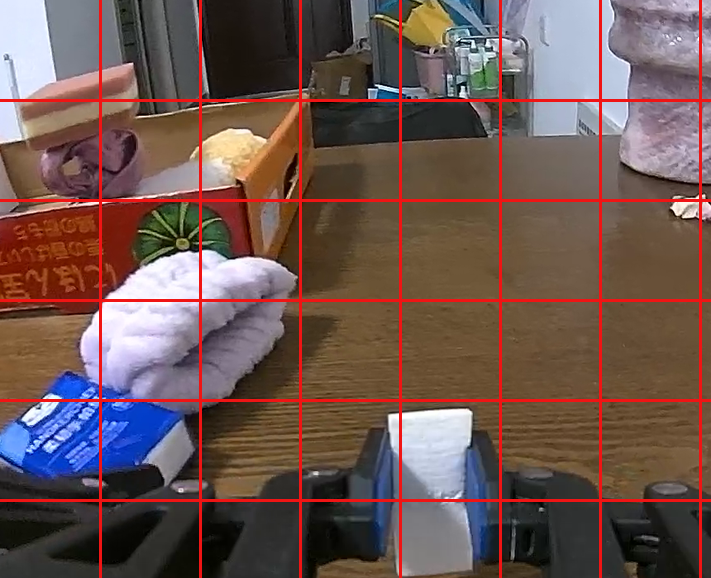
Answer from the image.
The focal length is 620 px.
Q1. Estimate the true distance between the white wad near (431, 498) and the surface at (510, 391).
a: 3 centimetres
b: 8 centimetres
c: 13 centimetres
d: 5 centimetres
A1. c

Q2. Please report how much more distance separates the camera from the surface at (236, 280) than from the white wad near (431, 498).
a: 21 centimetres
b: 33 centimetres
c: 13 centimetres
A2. c

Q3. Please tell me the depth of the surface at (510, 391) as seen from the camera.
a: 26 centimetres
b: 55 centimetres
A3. a

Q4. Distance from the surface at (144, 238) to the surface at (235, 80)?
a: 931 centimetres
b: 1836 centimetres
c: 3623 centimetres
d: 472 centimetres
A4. d

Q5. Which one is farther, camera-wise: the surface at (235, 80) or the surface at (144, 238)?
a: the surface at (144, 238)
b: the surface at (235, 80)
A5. b

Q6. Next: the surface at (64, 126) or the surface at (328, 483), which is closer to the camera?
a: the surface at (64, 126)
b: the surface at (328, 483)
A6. b

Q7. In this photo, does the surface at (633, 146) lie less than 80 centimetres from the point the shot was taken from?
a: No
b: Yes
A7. b

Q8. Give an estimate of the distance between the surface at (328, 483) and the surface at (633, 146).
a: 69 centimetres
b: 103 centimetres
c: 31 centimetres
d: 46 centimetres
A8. d

